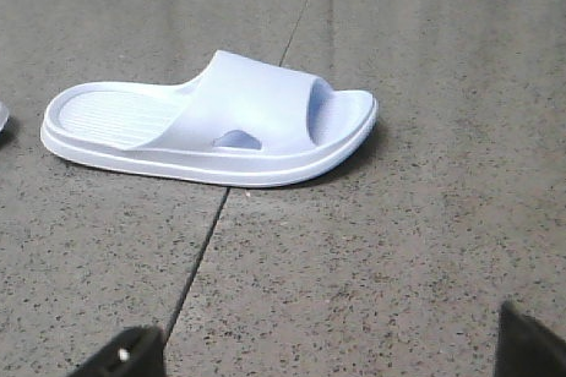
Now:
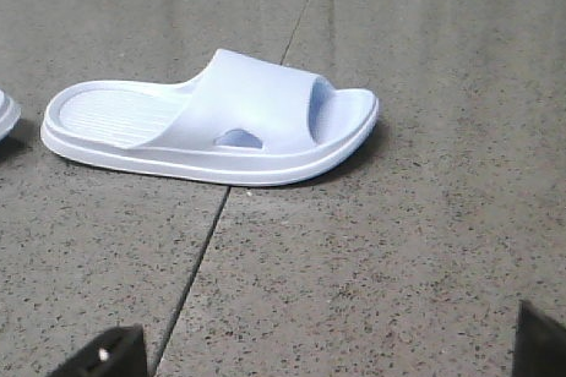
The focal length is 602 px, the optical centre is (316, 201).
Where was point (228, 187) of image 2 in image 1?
[227, 188]
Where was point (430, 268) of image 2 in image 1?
[429, 268]
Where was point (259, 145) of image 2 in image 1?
[258, 146]
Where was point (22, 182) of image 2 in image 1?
[22, 184]
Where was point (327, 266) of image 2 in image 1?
[326, 266]
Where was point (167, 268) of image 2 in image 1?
[166, 269]
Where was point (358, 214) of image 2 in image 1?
[357, 215]
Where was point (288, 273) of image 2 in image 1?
[287, 274]
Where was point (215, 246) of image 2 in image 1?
[214, 247]
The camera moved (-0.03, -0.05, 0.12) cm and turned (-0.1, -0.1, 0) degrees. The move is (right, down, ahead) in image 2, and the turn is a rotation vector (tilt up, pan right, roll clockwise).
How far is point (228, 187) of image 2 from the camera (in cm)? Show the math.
Match in image 1: (227, 188)
Lens distortion: small
Without the rotation = (227, 188) rotated by (0.1, 0.1, 0) degrees = (228, 187)
Parallax in x = 228 - 228 = 0 px, too small to triangulate
Depth ~ 40.1 cm
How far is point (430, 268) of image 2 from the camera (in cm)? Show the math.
Match in image 1: (429, 268)
Lens distortion: small
Without the rotation = (429, 268) rotated by (0.1, 0.1, 0) degrees = (430, 267)
Parallax in y = 267 - 268 = -1 px, too small to triangulate
Depth ~ 33.3 cm
